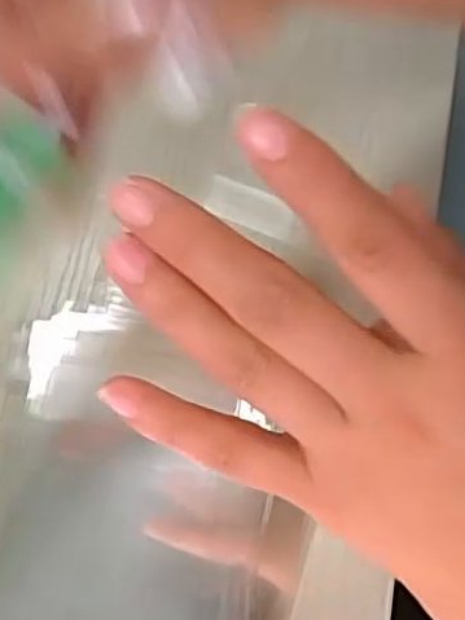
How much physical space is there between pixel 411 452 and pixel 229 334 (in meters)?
0.052

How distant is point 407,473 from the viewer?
198 millimetres

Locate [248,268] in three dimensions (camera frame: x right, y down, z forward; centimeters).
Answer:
(0.3, -1.0, 18.6)

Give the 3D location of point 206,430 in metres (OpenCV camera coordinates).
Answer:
(-0.007, 0.031, 0.202)

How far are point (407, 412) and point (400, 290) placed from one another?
3.0 centimetres

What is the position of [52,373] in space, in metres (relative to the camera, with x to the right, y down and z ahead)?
(-0.067, 0.024, 0.278)

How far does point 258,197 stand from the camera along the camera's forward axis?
334 mm

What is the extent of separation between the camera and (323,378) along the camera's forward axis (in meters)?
0.192

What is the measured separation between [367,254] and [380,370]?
0.097 ft

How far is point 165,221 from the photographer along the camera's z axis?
0.185 metres

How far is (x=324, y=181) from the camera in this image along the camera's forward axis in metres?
0.176

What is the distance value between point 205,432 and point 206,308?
3.4 centimetres

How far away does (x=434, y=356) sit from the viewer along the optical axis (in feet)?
0.626

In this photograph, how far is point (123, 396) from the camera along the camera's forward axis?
0.197 metres

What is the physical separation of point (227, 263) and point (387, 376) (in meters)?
0.047

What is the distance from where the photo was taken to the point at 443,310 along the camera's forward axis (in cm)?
18.7

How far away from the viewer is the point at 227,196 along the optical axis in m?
0.331

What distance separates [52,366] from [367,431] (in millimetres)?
130
